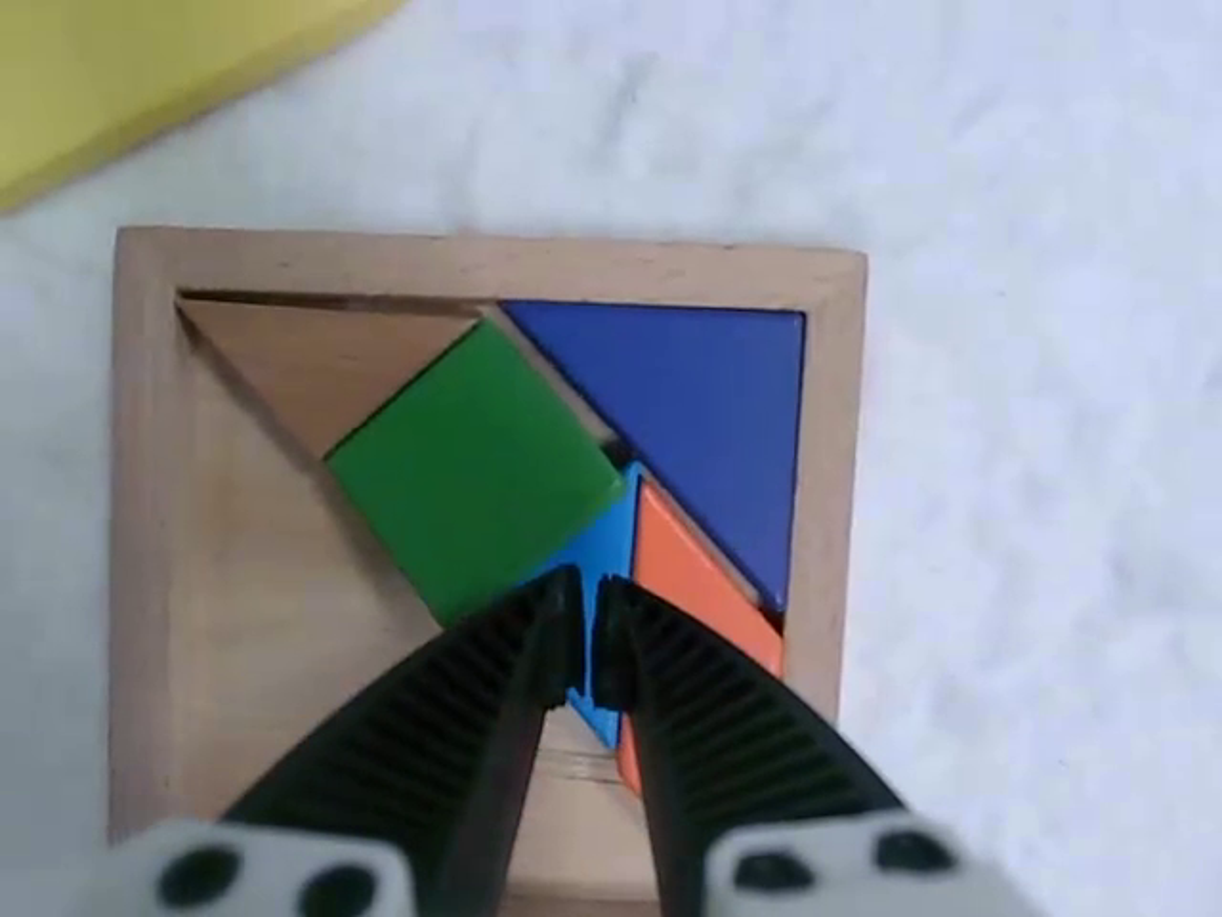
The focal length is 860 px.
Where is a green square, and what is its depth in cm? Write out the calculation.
Position in the image: (474, 469)
Edges: (385, 548), (562, 399)
Size in the image = √((562 − 385)² + (548 − 399)²) = 231 px
Physical size ≈ 3.7 cm
Depth = focal length × physical size / size in the image = 860 × 3.7 / 231 = 13.8 cm
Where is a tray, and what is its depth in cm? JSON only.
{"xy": [193, 633], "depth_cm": 14.9}
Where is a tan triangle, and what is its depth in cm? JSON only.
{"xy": [316, 365], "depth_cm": 13.8}
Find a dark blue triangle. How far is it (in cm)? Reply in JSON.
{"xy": [697, 402], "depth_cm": 13.7}
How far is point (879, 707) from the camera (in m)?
0.149
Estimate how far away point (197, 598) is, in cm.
14.9
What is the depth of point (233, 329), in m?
0.139
